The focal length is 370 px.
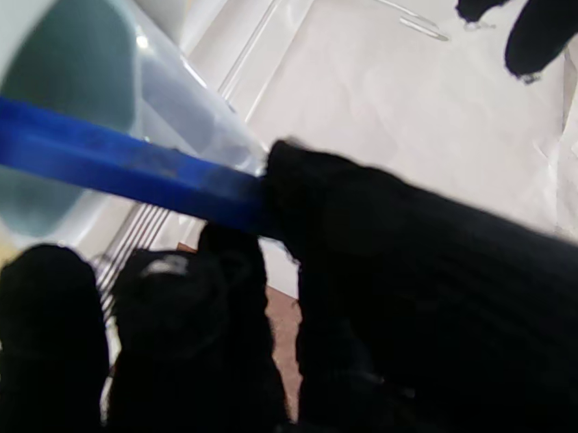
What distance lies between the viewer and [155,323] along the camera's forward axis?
78 millimetres

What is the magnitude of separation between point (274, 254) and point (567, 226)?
46.6 cm

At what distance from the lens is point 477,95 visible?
2.139 ft

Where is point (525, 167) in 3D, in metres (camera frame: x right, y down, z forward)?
(0.371, -0.078, 0.631)

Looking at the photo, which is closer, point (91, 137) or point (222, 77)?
point (91, 137)

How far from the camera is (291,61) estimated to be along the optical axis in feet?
1.851

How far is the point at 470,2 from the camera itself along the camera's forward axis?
0.554 ft

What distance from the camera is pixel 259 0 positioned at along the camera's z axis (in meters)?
0.574

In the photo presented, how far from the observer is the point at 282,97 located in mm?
537

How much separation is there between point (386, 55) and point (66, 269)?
0.641 m

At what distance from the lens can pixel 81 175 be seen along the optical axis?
0.085 metres

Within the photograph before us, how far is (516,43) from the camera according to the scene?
0.148 meters

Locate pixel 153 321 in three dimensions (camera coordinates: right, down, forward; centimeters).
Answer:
(-2.9, 2.3, 7.7)

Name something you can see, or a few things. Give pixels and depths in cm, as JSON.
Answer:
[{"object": "blue toothbrush", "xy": [118, 164], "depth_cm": 8.5}]

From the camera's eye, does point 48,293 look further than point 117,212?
No

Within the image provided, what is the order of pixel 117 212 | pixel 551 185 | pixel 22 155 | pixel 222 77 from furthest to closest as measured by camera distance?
pixel 551 185 → pixel 222 77 → pixel 117 212 → pixel 22 155

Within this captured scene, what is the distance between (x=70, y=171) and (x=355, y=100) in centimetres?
54.4

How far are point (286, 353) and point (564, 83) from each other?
693 millimetres
